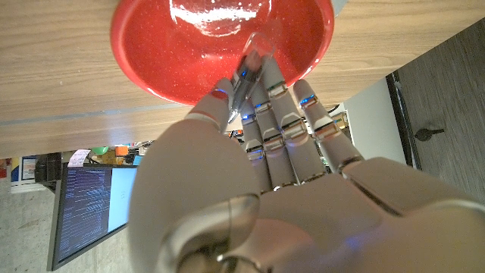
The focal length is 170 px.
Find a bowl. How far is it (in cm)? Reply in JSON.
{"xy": [190, 61], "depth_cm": 19.0}
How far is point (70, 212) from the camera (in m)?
0.693
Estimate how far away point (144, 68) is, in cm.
14.3
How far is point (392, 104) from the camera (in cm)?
152.4
